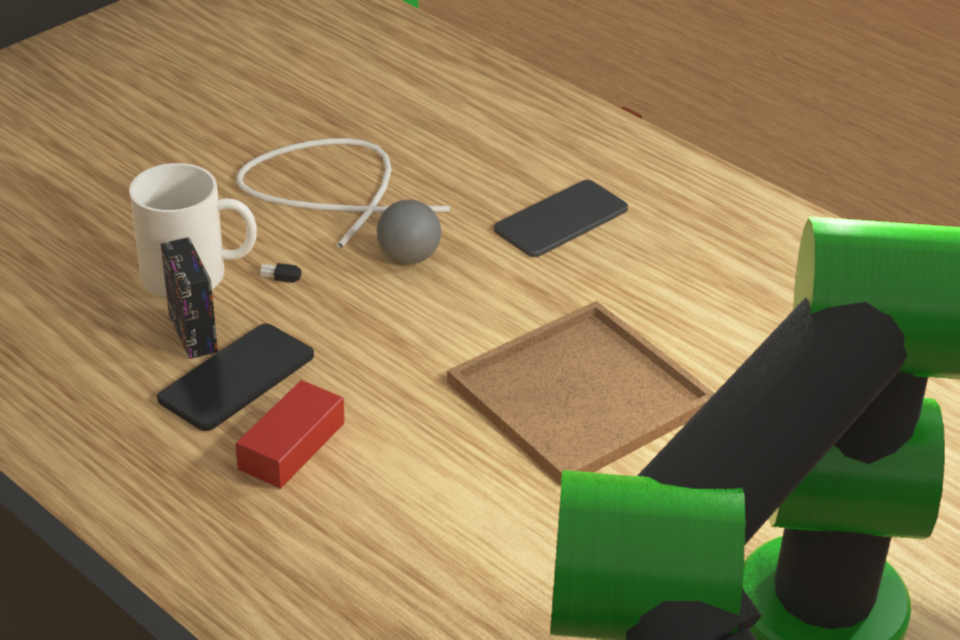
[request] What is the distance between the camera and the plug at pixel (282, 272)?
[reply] Estimated at 1.73 m.
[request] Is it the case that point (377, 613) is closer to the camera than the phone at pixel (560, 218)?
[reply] yep
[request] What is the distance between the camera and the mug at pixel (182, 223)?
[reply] About 1.66 m.
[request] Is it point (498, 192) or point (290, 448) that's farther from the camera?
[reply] Point (498, 192) is further away.
